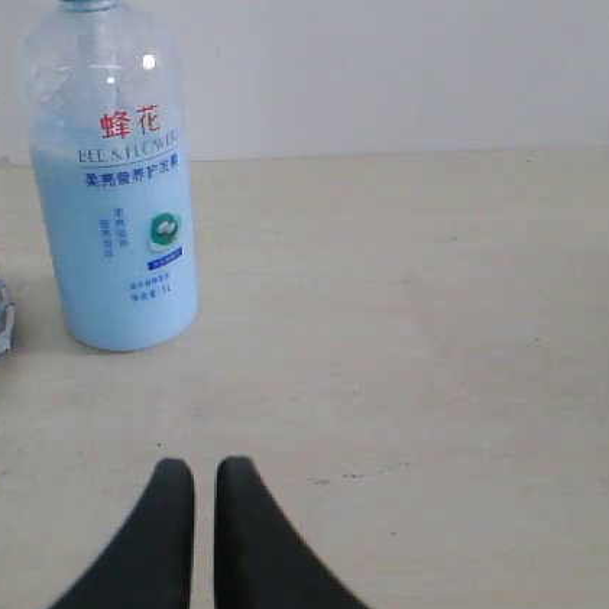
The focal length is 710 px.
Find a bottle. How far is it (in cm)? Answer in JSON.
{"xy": [100, 61], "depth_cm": 34.5}
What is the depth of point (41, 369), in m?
0.430
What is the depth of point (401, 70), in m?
0.628
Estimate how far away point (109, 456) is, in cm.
36.7
